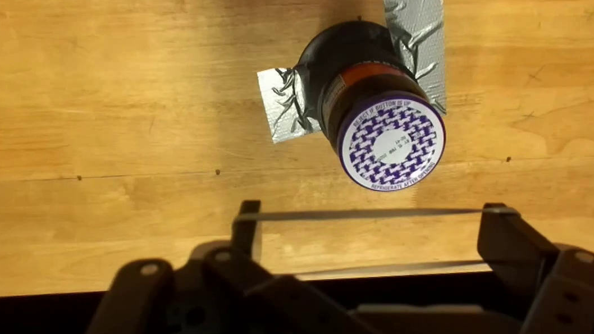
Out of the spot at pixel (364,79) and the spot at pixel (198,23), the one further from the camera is the spot at pixel (198,23).
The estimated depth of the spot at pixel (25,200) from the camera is 41.4 centimetres.
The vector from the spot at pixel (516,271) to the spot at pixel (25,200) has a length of 44.3 centimetres.
